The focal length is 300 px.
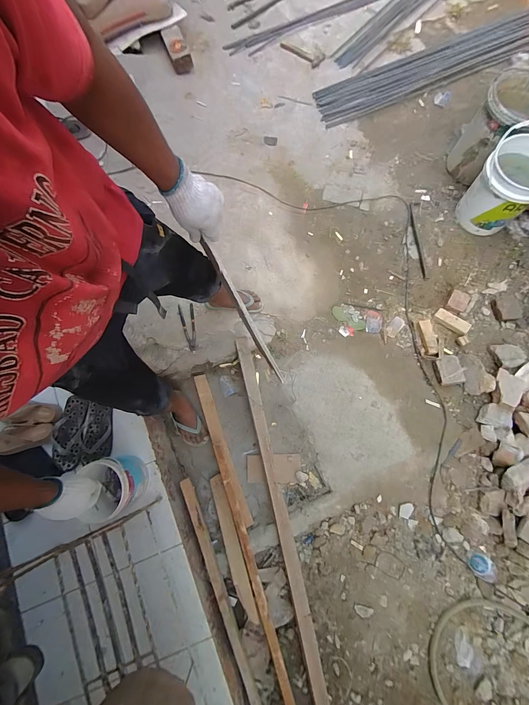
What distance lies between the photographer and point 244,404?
4.476 ft

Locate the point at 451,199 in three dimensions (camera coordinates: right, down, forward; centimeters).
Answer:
(107.0, -87.6, 170.7)

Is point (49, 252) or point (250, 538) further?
point (250, 538)

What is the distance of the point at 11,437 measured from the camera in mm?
1096

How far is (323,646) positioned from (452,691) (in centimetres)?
52.5

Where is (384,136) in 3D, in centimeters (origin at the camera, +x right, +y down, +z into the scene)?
(74.2, -133.4, 183.6)

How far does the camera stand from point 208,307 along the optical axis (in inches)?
55.03

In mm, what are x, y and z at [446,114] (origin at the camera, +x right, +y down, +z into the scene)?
(1166, -1528, 1907)

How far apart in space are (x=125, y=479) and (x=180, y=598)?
469 mm

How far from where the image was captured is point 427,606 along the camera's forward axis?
1.21 m

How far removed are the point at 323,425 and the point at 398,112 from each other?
2.02 m

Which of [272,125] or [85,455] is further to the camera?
[272,125]

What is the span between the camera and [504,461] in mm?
1261

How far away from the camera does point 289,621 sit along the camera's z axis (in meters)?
1.19

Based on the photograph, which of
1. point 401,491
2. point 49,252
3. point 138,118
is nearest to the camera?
point 49,252

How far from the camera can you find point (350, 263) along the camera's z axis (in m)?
1.63

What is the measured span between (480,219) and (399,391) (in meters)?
1.04

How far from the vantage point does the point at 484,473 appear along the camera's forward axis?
51.02 inches

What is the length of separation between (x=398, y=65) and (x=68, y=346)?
272.6cm

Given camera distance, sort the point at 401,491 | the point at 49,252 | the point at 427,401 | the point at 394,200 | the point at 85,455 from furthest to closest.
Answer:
1. the point at 394,200
2. the point at 427,401
3. the point at 401,491
4. the point at 85,455
5. the point at 49,252

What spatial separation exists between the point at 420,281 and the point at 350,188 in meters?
0.69

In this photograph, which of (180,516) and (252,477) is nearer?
(180,516)

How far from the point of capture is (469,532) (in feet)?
4.11
